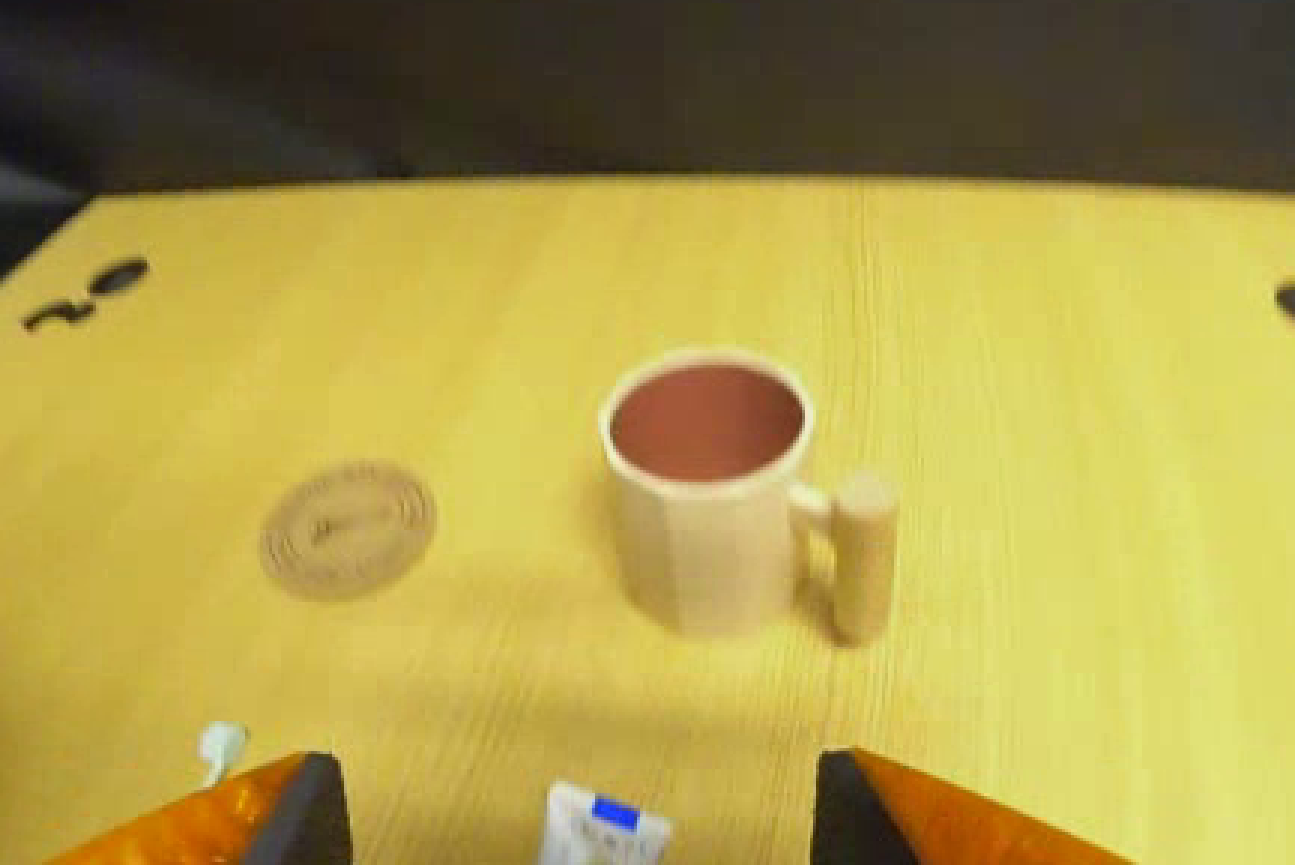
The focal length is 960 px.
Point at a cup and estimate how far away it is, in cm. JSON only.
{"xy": [707, 423], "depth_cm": 38.8}
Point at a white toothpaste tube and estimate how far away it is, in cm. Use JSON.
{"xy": [602, 842], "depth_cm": 30.4}
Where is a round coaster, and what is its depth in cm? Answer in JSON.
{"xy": [348, 528], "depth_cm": 46.7}
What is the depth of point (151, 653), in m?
0.41
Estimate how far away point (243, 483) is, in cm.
50.9
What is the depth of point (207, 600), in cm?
43.7
